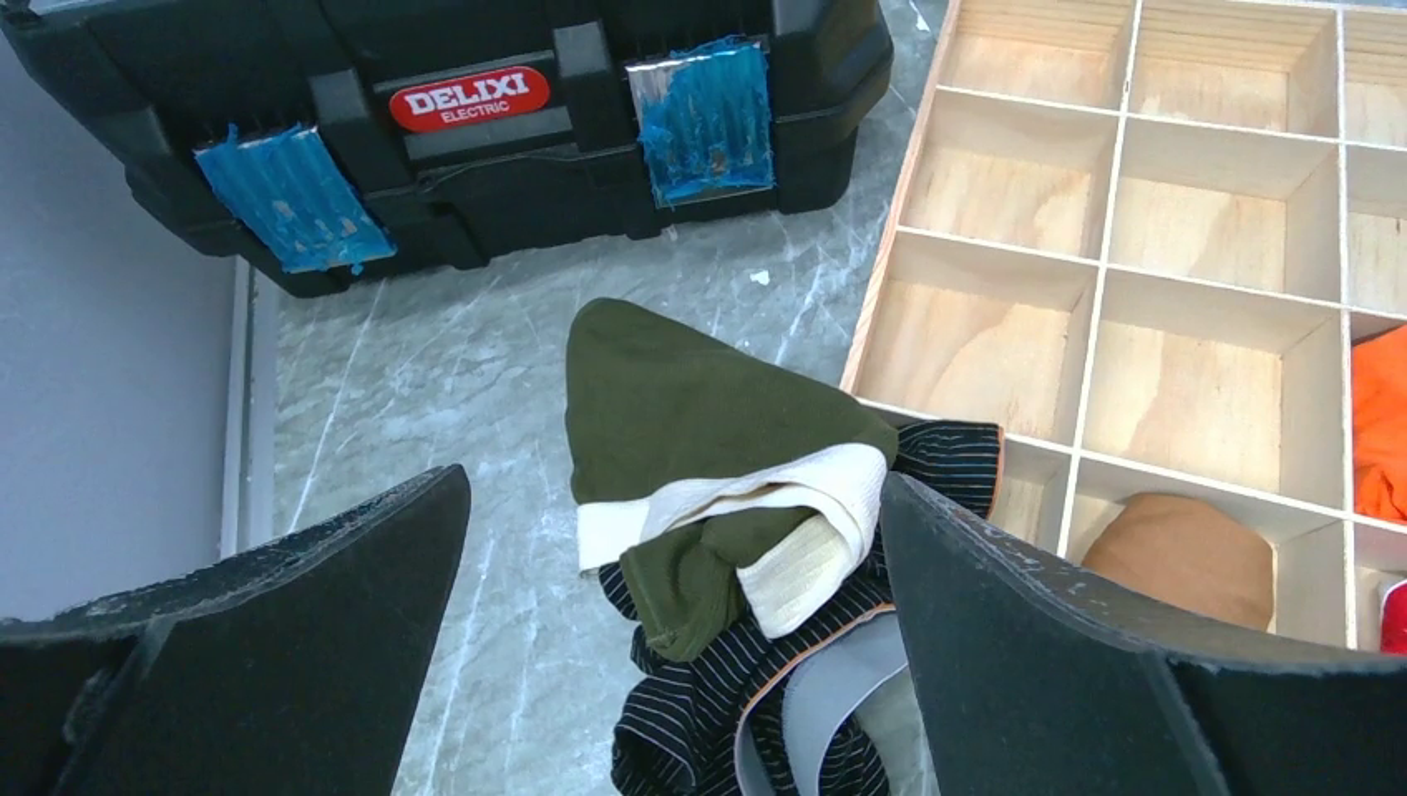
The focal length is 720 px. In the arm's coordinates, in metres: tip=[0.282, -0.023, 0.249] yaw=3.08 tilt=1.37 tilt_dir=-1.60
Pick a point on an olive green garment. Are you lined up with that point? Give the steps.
Olive green garment: at (681, 400)
Spot straight below the gripper: (734, 622)
Offset right in the picture ≈ -0.032 m
Offset up in the picture ≈ 0.123 m
Picture right, in the arm's axes = (cos(yaw), sin(yaw)) = (cos(3.08), sin(3.08)) = (-0.998, 0.062)
Picture up, in the arm's axes = (-sin(yaw), cos(yaw)) = (-0.062, -0.998)
Move = offset right × picture right + offset up × picture up = -0.032 × (-0.998, 0.062) + 0.123 × (-0.062, -0.998) = (0.024, -0.125) m
Goal = tip + move = (0.282, -0.023) + (0.024, -0.125) = (0.306, -0.148) m
Length of the move = √(0.024² + (-0.125)²) = 0.127 m
Lined up (within 0.02 m)? 0.127 ≥ 0.02, so no
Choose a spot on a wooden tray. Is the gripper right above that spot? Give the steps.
Wooden tray: at (880, 282)
Spot straight below the gripper: (734, 622)
Offset right in the picture ≈ 0.077 m
Offset up in the picture ≈ 0.187 m
Picture right, in the arm's axes = (cos(yaw), sin(yaw)) = (cos(3.08), sin(3.08)) = (-0.998, 0.062)
Picture up, in the arm's axes = (-sin(yaw), cos(yaw)) = (-0.062, -0.998)
Move = offset right × picture right + offset up × picture up = 0.077 × (-0.998, 0.062) + 0.187 × (-0.062, -0.998) = (-0.088, -0.182) m
Goal = tip + move = (0.282, -0.023) + (-0.088, -0.182) = (0.194, -0.205) m
Length of the move = √((-0.088)² + (-0.182)²) = 0.202 m
Lined up (within 0.02 m)? 0.202 ≥ 0.02, so no
